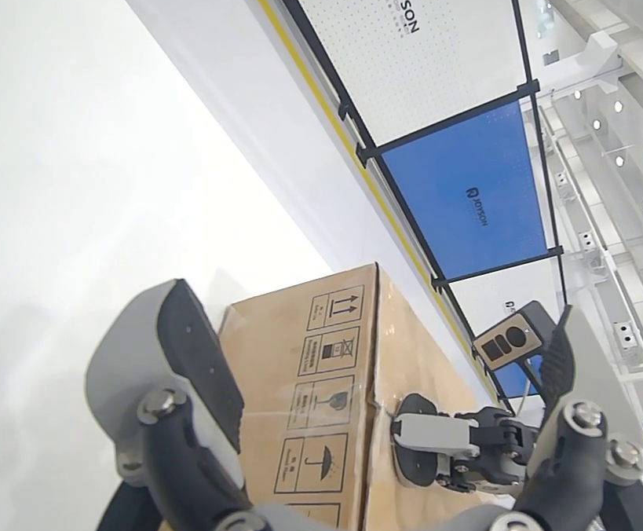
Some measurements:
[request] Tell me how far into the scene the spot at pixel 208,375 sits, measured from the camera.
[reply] 0.10 metres.
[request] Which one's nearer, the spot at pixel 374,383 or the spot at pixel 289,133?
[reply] The spot at pixel 374,383.
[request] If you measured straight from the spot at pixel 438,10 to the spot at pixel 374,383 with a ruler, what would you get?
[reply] 2.39 metres.
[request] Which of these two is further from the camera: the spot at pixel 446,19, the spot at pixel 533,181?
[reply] The spot at pixel 533,181.
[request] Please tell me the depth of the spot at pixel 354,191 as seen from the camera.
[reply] 2.41 metres.
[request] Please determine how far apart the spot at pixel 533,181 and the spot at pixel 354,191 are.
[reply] 1.39 metres.
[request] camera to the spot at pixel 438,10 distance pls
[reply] 2.03 metres.
